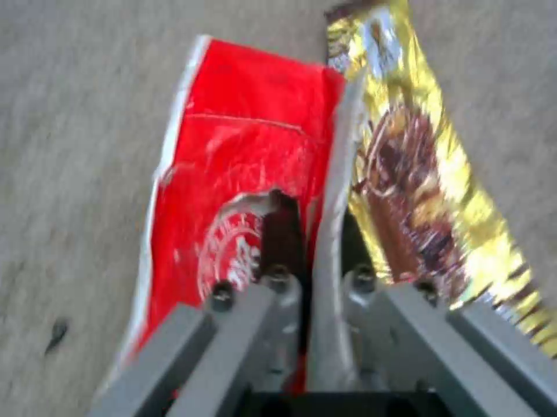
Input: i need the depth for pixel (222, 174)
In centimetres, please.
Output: Approx. 13.9 centimetres
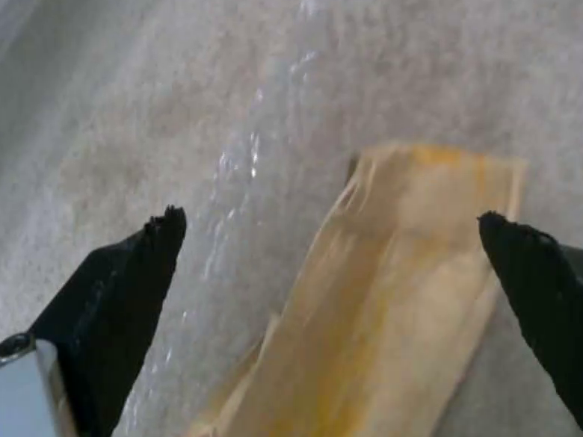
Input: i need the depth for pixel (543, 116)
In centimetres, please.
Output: Approx. 18.8 centimetres
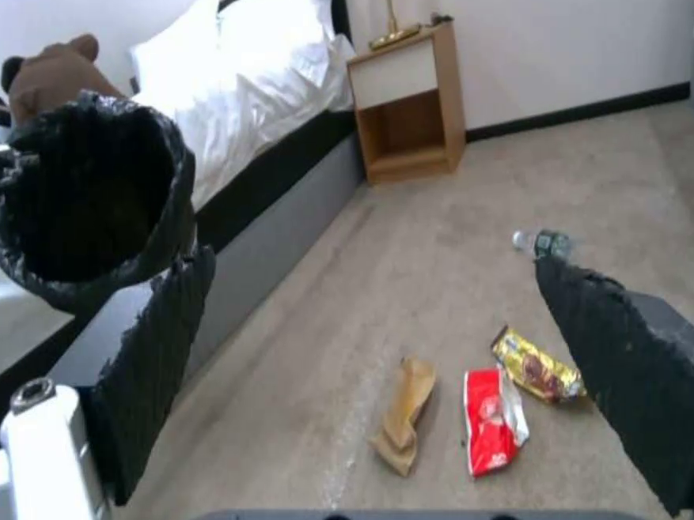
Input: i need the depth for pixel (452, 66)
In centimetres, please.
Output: Approx. 173.4 centimetres
